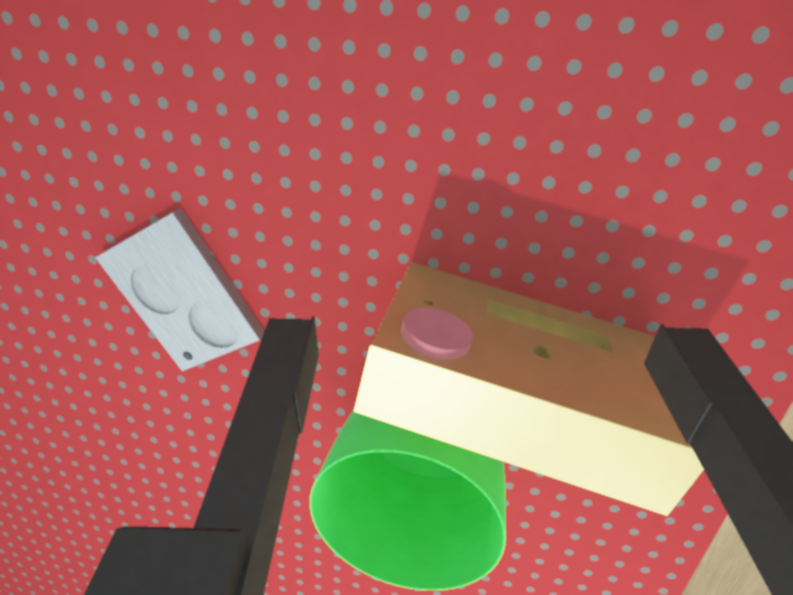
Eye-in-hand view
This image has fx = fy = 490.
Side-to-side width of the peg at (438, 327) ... 42mm
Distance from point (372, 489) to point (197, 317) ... 215mm
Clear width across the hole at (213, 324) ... 48mm
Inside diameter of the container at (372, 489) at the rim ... 136mm
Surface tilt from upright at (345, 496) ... 3°
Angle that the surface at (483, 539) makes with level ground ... 88°
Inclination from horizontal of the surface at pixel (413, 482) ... 80°
